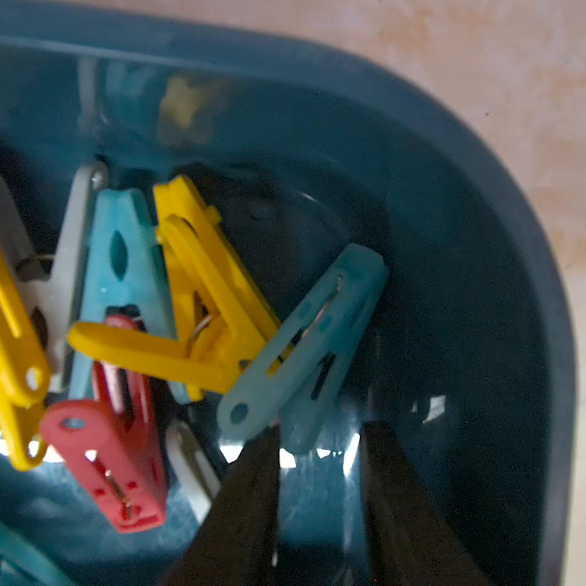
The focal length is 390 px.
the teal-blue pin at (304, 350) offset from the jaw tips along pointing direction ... 1.3 centimeters
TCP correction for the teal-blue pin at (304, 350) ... Left 0.3 centimeters, up 2.0 centimeters
